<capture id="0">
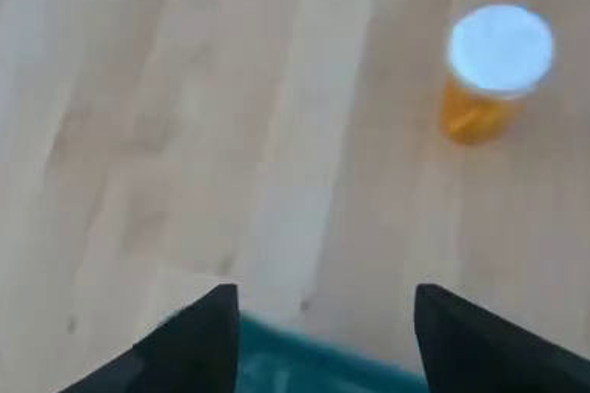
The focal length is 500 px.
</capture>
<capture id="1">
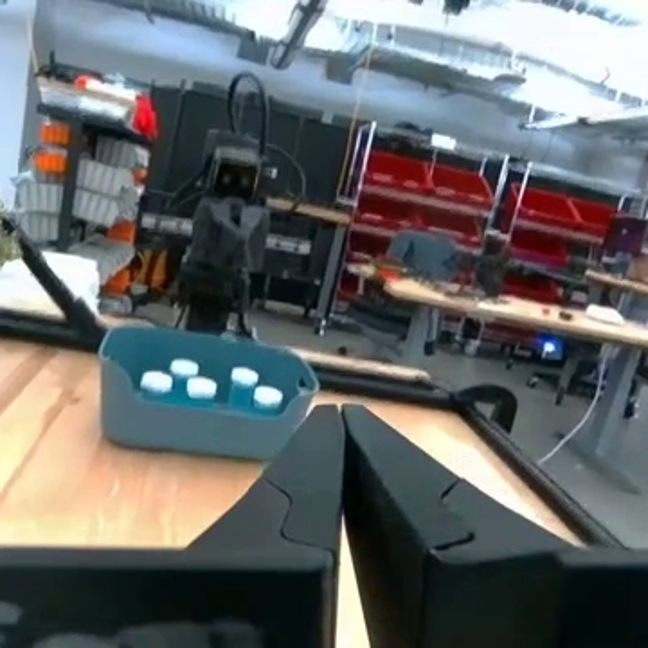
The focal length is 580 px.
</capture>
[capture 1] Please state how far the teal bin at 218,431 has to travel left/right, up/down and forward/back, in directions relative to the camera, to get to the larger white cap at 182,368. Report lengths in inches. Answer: 1.6 inches to the left; 2.1 inches up; 1.9 inches forward
